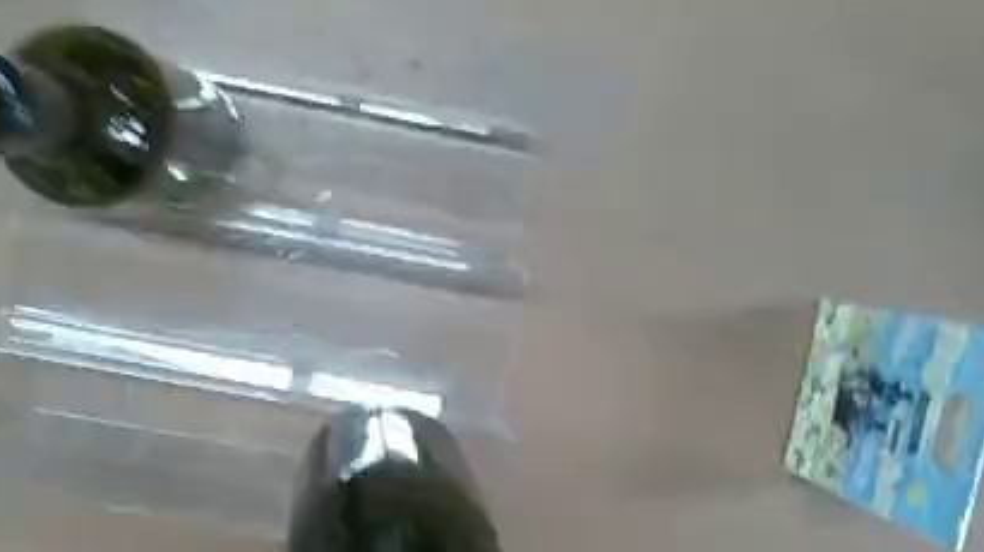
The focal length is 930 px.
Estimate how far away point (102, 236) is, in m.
0.595
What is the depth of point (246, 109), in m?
0.586
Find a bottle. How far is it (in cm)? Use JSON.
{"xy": [94, 123], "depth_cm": 32.9}
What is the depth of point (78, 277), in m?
0.599
